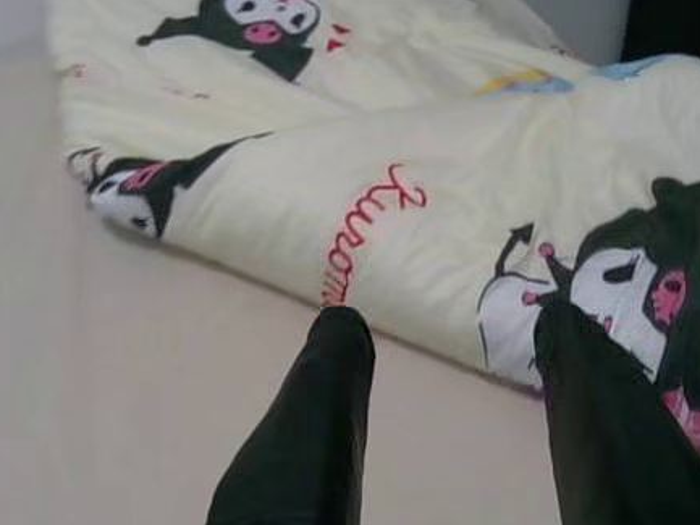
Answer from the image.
From the camera, how far is the spot at pixel (x=231, y=335)?

From the viewpoint of this photo, the spot at pixel (x=231, y=335) is 21.4 in away.

Tell me the distance from the camera to the spot at pixel (x=388, y=235).

From where the picture was taken, the spot at pixel (x=388, y=235) is about 18.9 in away.

How far from the camera would you say the spot at pixel (x=39, y=394) is?

The spot at pixel (x=39, y=394) is at a depth of 20.6 in.

What's the 3D distance the spot at pixel (x=231, y=335) to the spot at pixel (x=141, y=409)?

The distance from the spot at pixel (x=231, y=335) to the spot at pixel (x=141, y=409) is 3.4 in.

